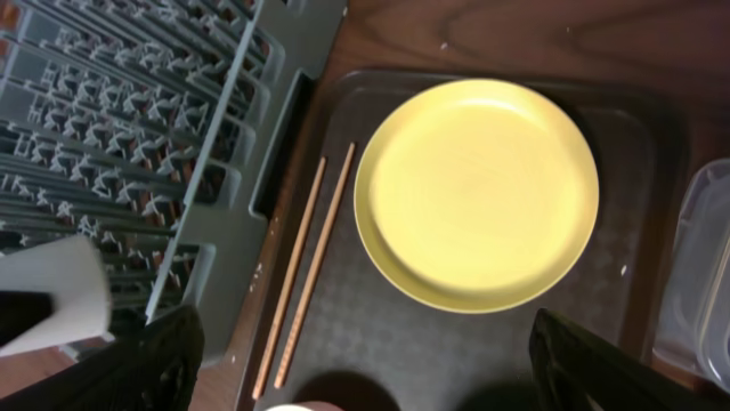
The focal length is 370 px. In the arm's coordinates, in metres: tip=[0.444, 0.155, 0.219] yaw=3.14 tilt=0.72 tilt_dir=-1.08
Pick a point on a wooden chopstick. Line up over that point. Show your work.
Wooden chopstick: pixel (317, 258)
Going straight down, the gripper lands at: (468, 298)
Error right in the picture ≈ -0.136 m
Error up in the picture ≈ 0.033 m
Picture right, in the arm's axes = (cos(yaw), sin(yaw)) = (cos(3.14), sin(3.14)) = (-1.000, 0.002)
Picture up, in the arm's axes = (-sin(yaw), cos(yaw)) = (-0.002, -1.000)
Move = error right · picture right + error up · picture up = -0.136 · (-1.000, 0.002) + 0.033 · (-0.002, -1.000) = (0.136, -0.033) m
Goal = tip + move = (0.444, 0.155) + (0.136, -0.033) = (0.580, 0.122) m
Length of the move = √(0.136² + (-0.033)²) = 0.140 m
Lined up before moving (within 0.02 m)? 0.140 ≥ 0.02, so no
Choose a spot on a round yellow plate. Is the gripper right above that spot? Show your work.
Round yellow plate: pixel (477, 180)
Going straight down, the gripper lands at: (468, 298)
Error right in the picture ≈ 0.012 m
Error up in the picture ≈ 0.095 m
Picture right, in the arm's axes = (cos(yaw), sin(yaw)) = (cos(3.14), sin(3.14)) = (-1.000, 0.002)
Picture up, in the arm's axes = (-sin(yaw), cos(yaw)) = (-0.002, -1.000)
Move = error right · picture right + error up · picture up = 0.012 · (-1.000, 0.002) + 0.095 · (-0.002, -1.000) = (-0.012, -0.095) m
Goal = tip + move = (0.444, 0.155) + (-0.012, -0.095) = (0.432, 0.060) m
Length of the move = √((-0.012)² + (-0.095)²) = 0.096 m
Lined up (within 0.02 m)? 0.096 ≥ 0.02, so no
